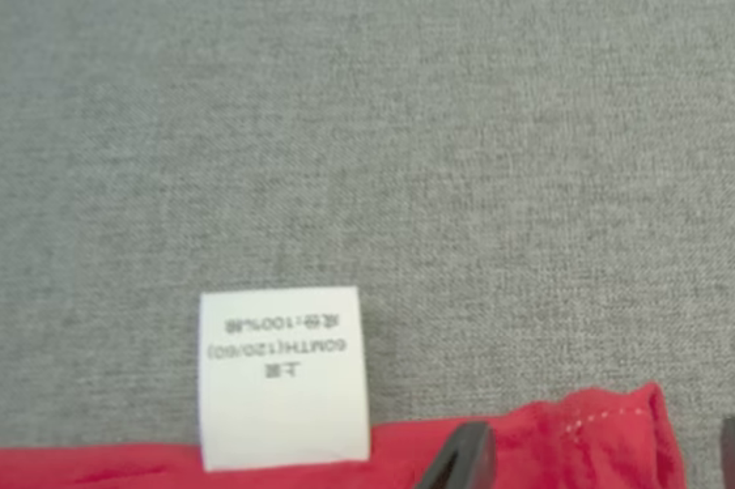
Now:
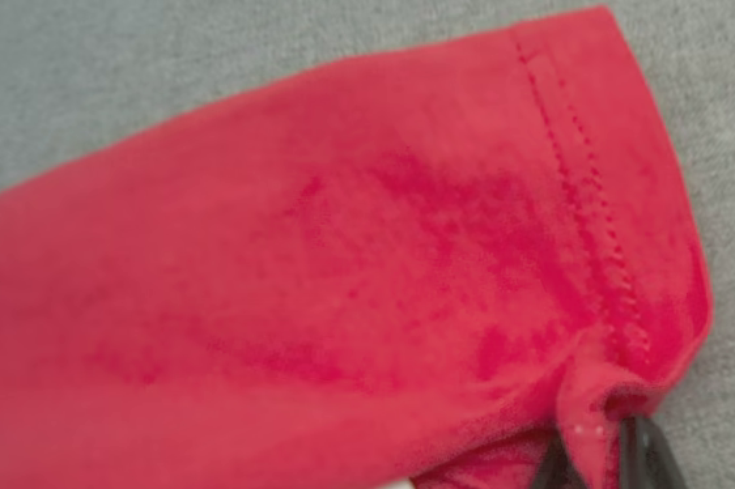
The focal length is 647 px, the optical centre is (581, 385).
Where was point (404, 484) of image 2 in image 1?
out of view
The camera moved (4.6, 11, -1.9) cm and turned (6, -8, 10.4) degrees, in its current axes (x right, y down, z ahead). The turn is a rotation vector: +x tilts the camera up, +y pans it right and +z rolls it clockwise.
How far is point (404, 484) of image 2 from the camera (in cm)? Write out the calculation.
Same point in image 1: out of view, so can't triangulate
Depth by eye ≈ 9.3 cm
